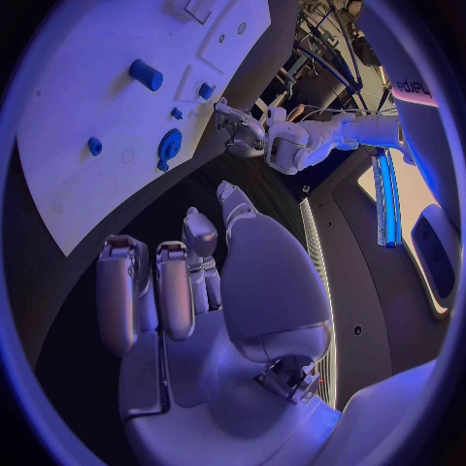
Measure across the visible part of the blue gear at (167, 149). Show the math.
True size ≈ 7.3 cm
Edge pixels: (159, 167), (177, 130)
Size in the image = √((177 - 159)² + (167 - 130)²) = 41 px
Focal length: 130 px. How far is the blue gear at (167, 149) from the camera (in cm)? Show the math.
Distance from the camera = focal length · true size / size in the image = 130 · 7.3 / 41 = 23.1 cm
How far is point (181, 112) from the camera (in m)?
0.18
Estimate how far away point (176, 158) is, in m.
0.31
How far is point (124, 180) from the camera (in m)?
0.17
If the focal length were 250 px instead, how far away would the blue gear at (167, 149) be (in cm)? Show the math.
Distance from the camera = focal length · true size / size in the image = 250 · 7.3 / 41 = 44.5 cm
